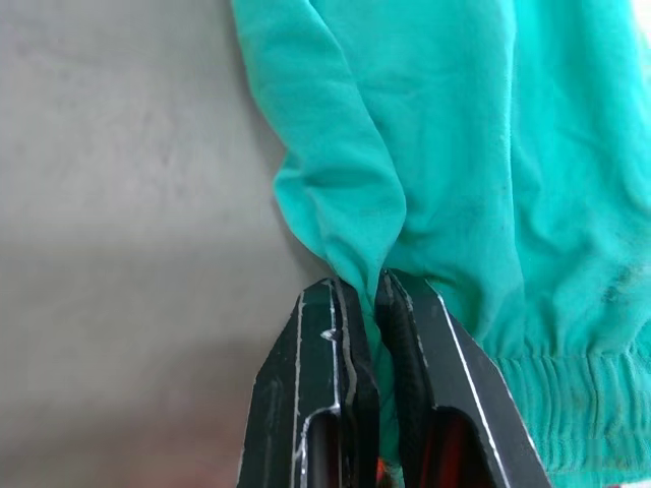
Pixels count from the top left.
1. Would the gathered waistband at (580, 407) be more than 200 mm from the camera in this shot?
no
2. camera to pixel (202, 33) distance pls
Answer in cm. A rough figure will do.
11 cm
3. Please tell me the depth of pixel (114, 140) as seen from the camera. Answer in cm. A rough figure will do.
9 cm
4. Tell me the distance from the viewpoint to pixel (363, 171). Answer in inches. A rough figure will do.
4 in
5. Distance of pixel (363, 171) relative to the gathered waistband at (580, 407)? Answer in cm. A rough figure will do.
8 cm
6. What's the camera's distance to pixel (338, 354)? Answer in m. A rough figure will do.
0.07 m
